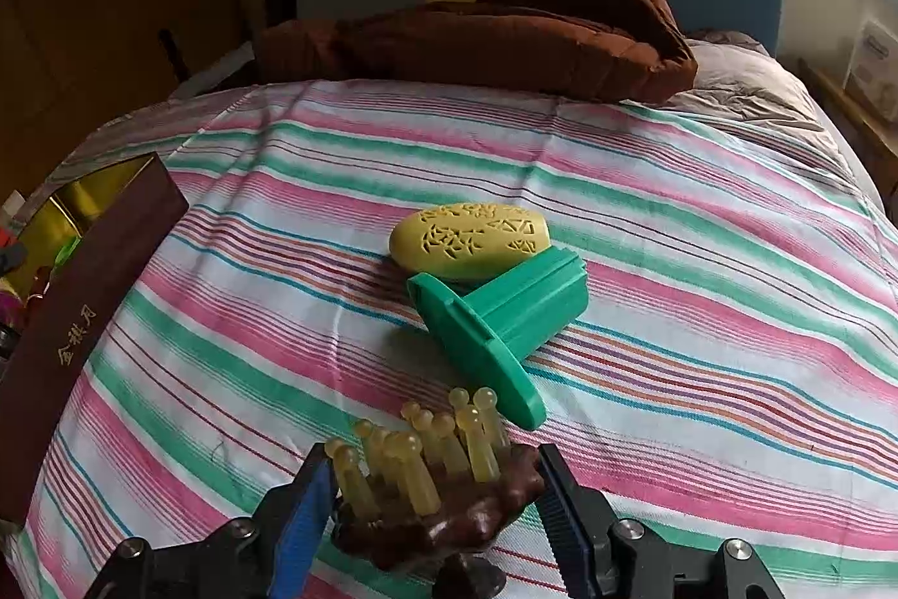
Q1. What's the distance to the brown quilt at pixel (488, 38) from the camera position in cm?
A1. about 25.1 centimeters

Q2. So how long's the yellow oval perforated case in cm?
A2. about 7.4 centimeters

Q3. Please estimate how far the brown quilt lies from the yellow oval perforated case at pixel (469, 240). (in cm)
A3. about 22.6 centimeters

